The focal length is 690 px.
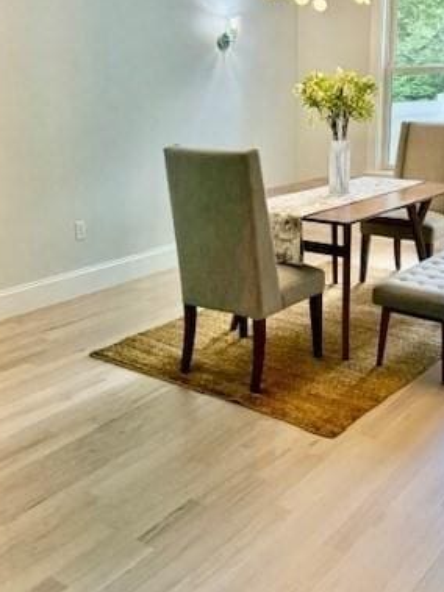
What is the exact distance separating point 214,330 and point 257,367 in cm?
80

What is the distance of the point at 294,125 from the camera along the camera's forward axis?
6065 mm

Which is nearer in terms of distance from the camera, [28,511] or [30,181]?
[28,511]

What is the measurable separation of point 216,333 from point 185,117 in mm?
1925

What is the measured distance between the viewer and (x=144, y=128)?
15.3ft

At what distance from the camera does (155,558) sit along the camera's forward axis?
6.81ft

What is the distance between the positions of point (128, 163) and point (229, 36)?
1.37 m

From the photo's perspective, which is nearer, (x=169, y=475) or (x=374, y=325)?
(x=169, y=475)

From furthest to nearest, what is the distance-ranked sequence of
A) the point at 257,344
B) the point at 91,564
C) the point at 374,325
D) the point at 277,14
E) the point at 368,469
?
the point at 277,14 → the point at 374,325 → the point at 257,344 → the point at 368,469 → the point at 91,564

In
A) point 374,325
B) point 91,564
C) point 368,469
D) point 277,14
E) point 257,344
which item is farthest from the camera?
point 277,14

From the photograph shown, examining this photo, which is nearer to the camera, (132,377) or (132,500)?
(132,500)

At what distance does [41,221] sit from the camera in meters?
4.16

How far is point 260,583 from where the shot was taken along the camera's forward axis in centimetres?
196

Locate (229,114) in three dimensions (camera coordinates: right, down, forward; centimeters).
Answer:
(5, -142, 532)

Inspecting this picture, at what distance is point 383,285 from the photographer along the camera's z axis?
323cm

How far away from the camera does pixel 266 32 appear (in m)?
5.54

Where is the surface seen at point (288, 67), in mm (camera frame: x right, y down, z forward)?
(578, -2000, 5868)

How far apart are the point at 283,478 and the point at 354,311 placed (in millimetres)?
1789

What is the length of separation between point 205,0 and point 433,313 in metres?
3.06

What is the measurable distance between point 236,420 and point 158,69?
2782 millimetres

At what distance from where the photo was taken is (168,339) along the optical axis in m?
3.67

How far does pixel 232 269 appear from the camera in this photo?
9.65 ft

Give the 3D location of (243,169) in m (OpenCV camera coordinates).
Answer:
(0.08, -0.50, 2.69)
